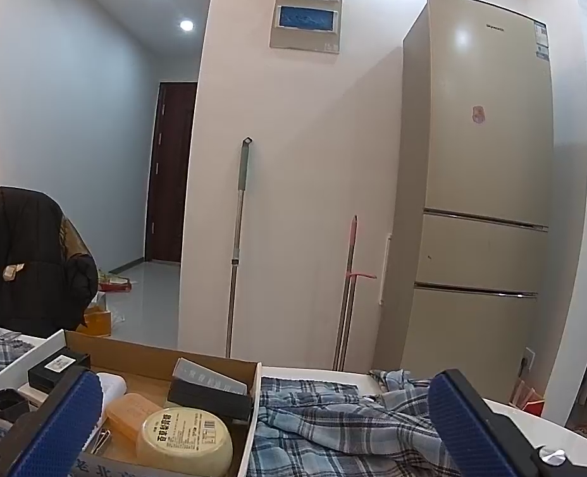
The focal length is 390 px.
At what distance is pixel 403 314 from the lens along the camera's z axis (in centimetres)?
136.3

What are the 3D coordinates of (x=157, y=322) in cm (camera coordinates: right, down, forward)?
(-92.7, 57.7, 250.9)

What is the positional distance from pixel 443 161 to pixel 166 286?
2.866 meters

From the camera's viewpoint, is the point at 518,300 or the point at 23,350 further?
the point at 518,300

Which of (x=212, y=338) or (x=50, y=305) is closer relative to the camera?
(x=50, y=305)

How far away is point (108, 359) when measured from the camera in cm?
38.8

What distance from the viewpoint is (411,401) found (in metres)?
0.376

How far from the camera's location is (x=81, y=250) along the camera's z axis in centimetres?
139.5

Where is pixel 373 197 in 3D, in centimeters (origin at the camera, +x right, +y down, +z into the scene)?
(35.6, -18.2, 170.1)

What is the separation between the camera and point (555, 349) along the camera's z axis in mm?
1346

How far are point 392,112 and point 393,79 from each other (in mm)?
162

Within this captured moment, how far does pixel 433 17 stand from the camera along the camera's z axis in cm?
115.4

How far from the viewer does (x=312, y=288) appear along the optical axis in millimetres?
1736

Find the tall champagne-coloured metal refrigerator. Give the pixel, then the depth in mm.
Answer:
[485,190], 1209 mm

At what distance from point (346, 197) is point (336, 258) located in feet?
0.903

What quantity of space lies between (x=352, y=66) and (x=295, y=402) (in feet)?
5.298

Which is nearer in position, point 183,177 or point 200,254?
point 200,254

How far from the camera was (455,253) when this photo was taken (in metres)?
1.240
